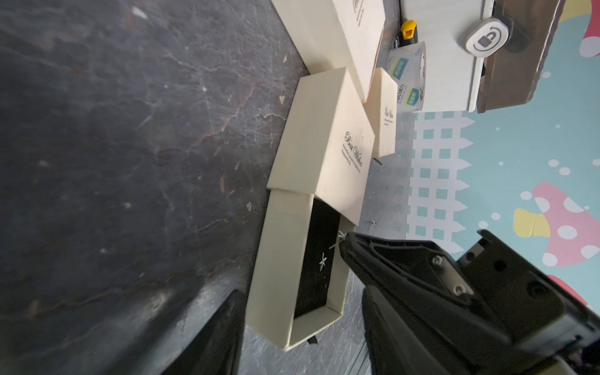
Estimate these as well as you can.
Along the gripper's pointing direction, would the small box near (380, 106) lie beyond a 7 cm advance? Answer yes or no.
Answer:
Yes.
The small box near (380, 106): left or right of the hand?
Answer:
I'm going with right.
